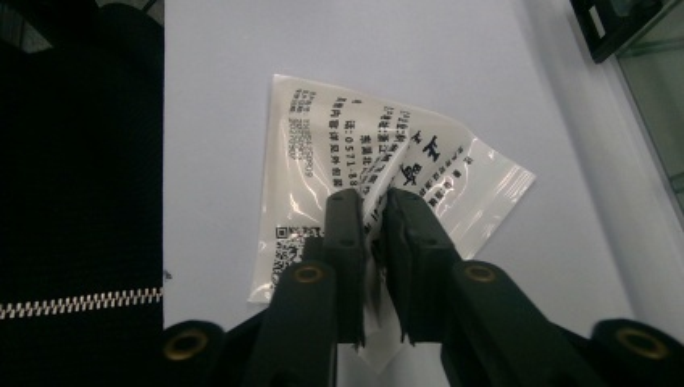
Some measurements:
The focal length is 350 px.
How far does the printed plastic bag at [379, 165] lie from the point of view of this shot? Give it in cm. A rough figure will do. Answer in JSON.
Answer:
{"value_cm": 10}
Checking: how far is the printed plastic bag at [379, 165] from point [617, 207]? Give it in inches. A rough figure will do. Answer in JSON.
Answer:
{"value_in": 3}
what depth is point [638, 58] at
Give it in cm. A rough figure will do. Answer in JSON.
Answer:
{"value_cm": 12}
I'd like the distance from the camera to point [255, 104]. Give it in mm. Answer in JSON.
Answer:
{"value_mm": 128}
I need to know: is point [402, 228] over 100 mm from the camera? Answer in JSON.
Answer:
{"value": false}
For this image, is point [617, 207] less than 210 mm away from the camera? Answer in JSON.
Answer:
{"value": true}
